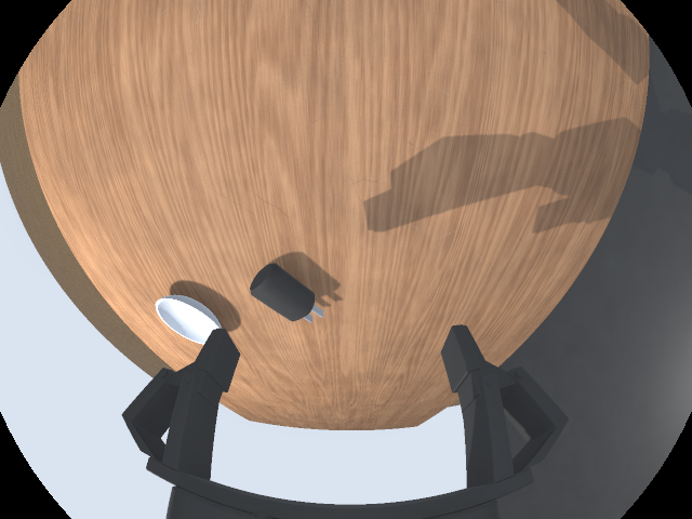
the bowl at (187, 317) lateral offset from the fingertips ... left by 17.4 cm
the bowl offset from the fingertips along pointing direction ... 8.0 cm
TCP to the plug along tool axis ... 5.3 cm
